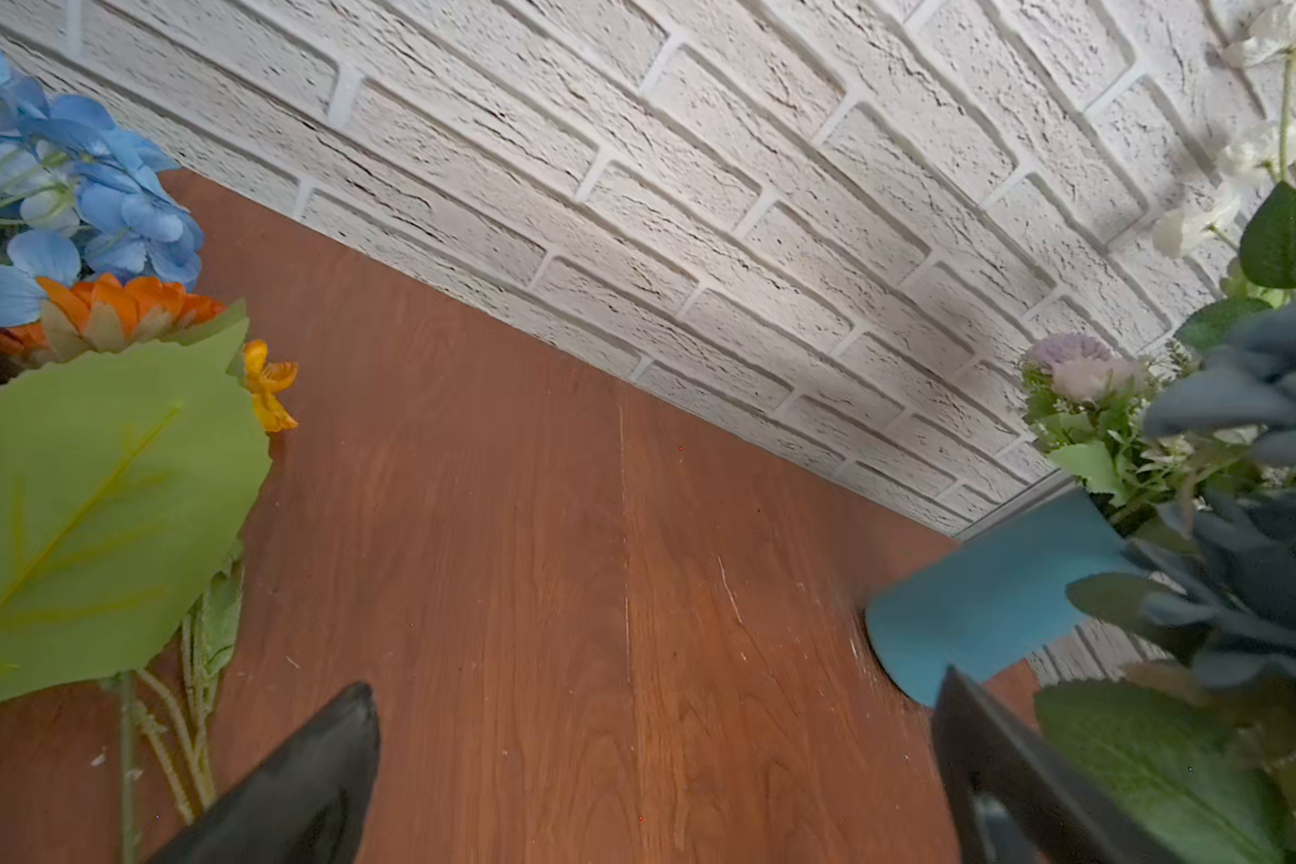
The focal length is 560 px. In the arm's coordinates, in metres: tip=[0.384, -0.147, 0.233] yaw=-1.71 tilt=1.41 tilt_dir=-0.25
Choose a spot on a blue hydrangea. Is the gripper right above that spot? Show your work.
Blue hydrangea: pixel (44, 164)
Going straight down, the gripper lands: below the image
Offset right in the image: about -0.217 m
Offset up in the image: about 0.193 m
Image right, in the arm's axes = (cos(yaw), sin(yaw)) = (cos(-1.71), sin(-1.71)) = (-0.139, -0.990)
Image up, in the arm's axes = (-sin(yaw), cos(yaw)) = (0.990, -0.139)
Move = offset right * image right + offset up * image up = -0.217 * (-0.139, -0.990) + 0.193 * (0.990, -0.139) = (0.221, 0.188) m
New position = tip + move = (0.384, -0.147) + (0.221, 0.188) = (0.605, 0.041) m
Distance to move = sqrt(0.221^2 + 0.188^2) = 0.290 m
Lined up (within 0.02 m)? 0.290 >= 0.02, so no
